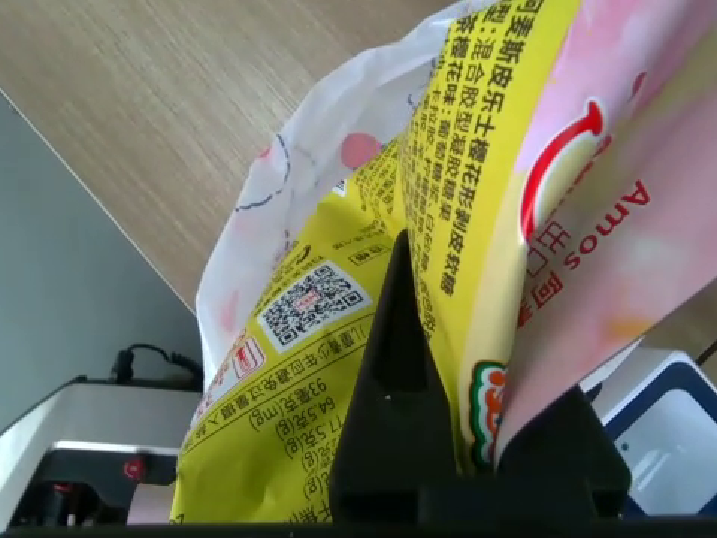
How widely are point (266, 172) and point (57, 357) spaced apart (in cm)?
87.6

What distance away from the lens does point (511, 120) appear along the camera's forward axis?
0.060 metres

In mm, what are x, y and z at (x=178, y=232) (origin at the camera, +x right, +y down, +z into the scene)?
(-119, -24, 333)

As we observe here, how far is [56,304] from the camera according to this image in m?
0.959

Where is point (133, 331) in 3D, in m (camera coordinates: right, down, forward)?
(-0.425, 0.118, 0.961)

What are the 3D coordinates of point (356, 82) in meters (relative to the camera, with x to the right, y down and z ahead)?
(-0.001, -0.112, 0.296)

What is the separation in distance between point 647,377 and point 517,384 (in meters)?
0.256

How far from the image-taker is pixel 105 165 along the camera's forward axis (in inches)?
13.29

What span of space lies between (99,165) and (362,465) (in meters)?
0.336

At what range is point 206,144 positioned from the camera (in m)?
0.342

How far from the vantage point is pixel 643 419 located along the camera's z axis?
268 mm

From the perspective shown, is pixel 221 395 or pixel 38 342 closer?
pixel 221 395

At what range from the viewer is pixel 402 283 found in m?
0.098

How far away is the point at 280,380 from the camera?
0.333 ft

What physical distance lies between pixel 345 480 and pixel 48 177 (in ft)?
3.651

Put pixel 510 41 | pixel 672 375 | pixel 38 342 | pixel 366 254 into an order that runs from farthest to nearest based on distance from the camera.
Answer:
pixel 38 342
pixel 672 375
pixel 366 254
pixel 510 41

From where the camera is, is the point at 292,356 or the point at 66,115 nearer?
the point at 292,356

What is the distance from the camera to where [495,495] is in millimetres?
57

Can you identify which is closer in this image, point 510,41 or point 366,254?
point 510,41

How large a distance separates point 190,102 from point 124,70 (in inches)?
1.94

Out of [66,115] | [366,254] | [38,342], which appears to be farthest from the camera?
[38,342]

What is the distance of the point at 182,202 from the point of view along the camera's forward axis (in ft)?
1.103
